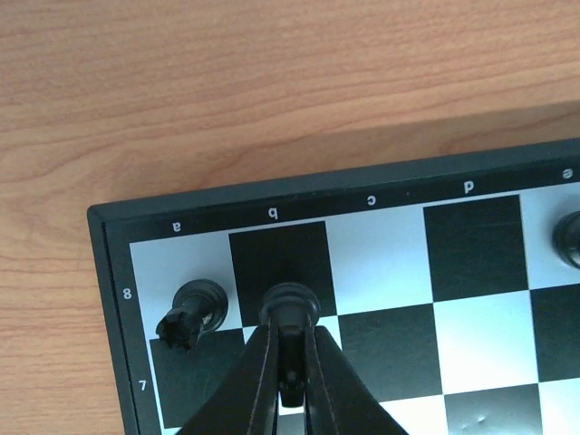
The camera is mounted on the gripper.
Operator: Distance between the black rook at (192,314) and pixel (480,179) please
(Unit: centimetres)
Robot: 10 cm.
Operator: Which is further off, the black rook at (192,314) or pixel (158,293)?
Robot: Pixel (158,293).
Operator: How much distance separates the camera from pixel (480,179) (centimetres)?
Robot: 11 cm.
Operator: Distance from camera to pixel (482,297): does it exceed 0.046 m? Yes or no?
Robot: Yes.
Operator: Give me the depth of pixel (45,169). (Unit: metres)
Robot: 0.13 m.
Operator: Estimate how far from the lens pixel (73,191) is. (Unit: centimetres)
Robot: 13 cm.
